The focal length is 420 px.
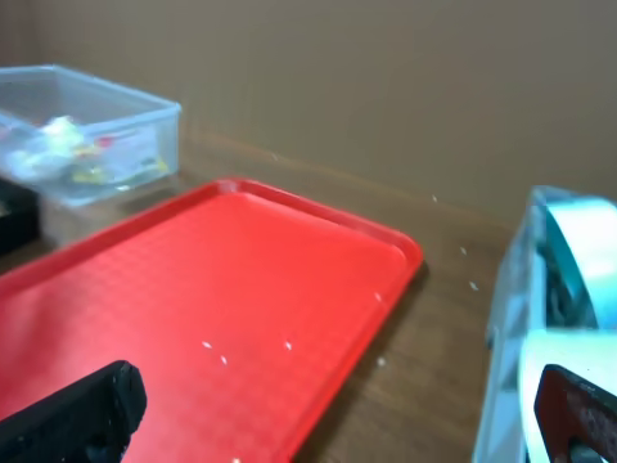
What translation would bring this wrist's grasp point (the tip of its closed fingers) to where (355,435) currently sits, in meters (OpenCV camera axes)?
(0.026, 0.105, 0.189)

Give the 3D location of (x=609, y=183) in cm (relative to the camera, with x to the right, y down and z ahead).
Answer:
(38.9, -6.2, 50.8)

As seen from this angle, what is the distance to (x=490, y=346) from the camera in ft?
1.178

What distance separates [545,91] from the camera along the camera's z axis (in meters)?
0.501

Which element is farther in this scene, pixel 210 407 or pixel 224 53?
pixel 224 53

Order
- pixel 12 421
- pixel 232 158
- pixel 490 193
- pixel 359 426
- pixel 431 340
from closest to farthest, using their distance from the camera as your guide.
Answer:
1. pixel 12 421
2. pixel 359 426
3. pixel 431 340
4. pixel 490 193
5. pixel 232 158

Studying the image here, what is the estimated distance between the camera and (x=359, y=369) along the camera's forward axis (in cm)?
33.3

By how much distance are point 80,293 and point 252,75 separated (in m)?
0.452

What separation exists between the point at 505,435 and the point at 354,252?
288 mm

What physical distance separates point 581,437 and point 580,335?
15.8 cm

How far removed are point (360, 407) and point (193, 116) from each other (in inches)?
25.42

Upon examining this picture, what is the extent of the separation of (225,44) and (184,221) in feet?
1.147

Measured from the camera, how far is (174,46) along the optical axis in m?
0.744

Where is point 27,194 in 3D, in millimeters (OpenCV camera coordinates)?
(-294, -39, 455)

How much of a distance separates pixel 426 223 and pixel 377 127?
0.173 m

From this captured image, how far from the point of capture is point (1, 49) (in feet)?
2.910

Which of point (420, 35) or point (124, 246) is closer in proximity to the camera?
point (124, 246)

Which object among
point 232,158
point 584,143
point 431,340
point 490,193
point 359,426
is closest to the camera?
point 359,426

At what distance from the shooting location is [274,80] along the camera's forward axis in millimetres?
677

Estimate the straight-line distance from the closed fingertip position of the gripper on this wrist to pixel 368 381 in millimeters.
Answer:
246

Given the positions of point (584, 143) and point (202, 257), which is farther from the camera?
point (584, 143)

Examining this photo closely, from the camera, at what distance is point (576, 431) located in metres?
0.076

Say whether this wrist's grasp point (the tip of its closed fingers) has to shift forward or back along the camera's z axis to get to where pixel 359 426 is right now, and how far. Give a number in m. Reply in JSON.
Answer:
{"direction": "forward", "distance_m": 0.195}

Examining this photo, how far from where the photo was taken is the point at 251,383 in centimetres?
31.2

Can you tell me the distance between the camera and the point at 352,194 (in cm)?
60.7

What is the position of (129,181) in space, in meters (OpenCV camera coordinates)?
(-0.224, -0.062, 0.538)

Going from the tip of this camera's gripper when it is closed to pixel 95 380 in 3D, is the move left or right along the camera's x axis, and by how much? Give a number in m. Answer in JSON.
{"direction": "left", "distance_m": 0.047}
